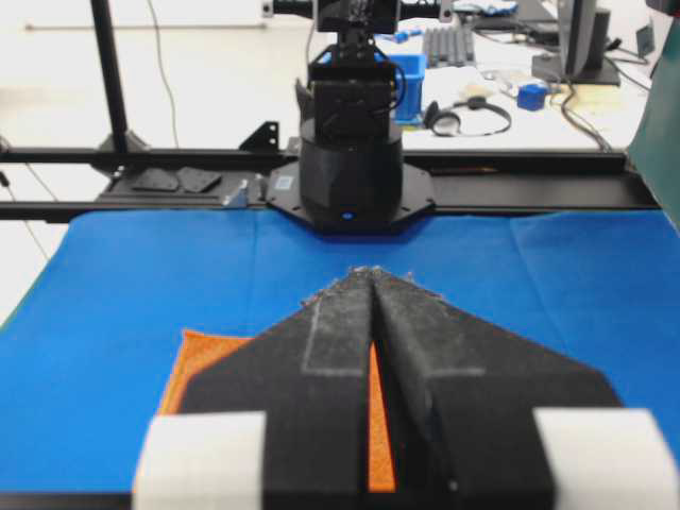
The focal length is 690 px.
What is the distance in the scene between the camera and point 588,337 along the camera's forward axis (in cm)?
57.3

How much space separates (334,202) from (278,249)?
0.245 ft

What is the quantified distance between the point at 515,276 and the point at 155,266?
34.8 cm

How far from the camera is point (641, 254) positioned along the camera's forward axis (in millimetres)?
684

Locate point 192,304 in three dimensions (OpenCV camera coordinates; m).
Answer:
(-0.129, 0.036, 0.622)

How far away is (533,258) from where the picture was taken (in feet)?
2.220

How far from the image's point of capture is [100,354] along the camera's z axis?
0.566m

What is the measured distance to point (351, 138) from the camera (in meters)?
0.676

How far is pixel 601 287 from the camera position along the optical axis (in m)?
0.634

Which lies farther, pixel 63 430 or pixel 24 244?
pixel 24 244

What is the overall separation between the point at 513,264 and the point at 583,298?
78 mm

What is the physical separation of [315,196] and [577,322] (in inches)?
11.36

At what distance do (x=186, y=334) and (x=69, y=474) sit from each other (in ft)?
0.502

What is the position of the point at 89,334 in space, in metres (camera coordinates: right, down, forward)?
(-0.209, 0.059, 0.587)

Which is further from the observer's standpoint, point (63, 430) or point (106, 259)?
point (106, 259)

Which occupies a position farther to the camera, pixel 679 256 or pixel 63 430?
pixel 679 256

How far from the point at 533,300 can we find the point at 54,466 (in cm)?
41.2

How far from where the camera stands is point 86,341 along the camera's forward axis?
1.899 ft

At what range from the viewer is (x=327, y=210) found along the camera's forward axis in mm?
713

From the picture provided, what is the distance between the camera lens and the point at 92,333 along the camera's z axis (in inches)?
23.17

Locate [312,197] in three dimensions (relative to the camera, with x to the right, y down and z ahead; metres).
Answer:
(-0.024, -0.071, 0.723)
